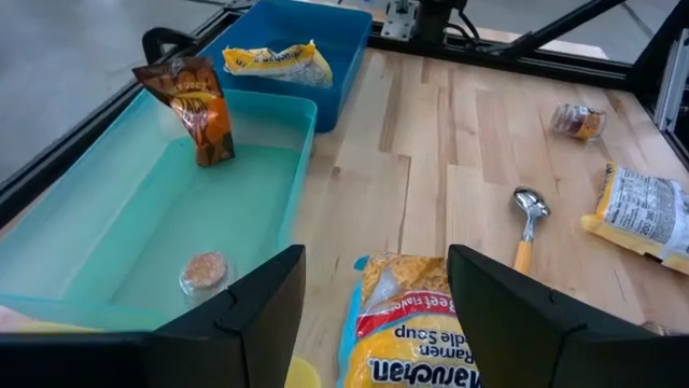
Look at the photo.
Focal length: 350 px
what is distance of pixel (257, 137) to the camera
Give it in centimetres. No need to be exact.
Roughly 42 cm.
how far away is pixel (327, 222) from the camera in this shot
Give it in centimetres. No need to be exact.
It's about 35 cm away.
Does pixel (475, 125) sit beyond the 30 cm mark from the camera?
Yep.
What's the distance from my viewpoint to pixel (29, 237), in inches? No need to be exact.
Estimated at 10 in.
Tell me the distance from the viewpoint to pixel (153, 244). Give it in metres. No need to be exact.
About 0.32 m.
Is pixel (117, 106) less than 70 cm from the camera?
Yep.
